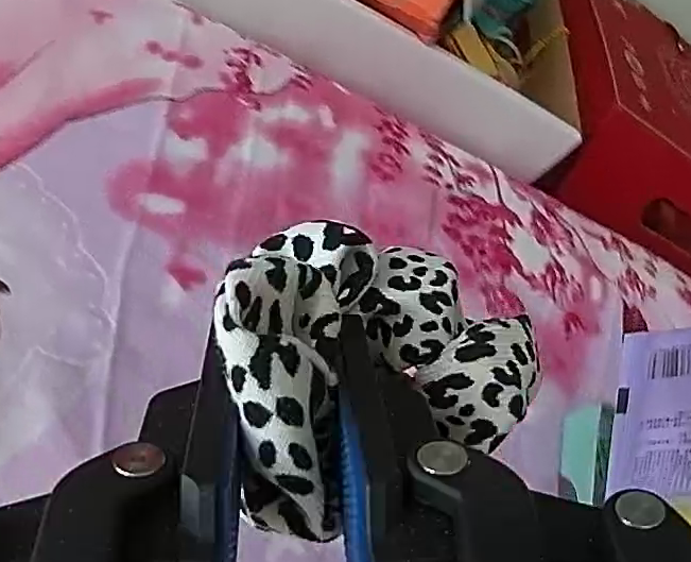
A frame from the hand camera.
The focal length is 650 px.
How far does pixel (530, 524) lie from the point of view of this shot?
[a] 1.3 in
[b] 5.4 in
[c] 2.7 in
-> [c] 2.7 in
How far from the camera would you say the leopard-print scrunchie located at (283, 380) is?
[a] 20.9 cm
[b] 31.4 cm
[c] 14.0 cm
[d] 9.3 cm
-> [d] 9.3 cm
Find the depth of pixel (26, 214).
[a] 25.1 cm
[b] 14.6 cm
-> [a] 25.1 cm
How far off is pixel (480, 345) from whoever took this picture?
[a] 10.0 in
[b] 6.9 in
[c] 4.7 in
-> [c] 4.7 in
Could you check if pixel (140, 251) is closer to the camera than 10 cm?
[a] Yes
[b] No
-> [b] No
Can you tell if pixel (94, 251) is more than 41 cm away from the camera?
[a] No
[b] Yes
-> [a] No
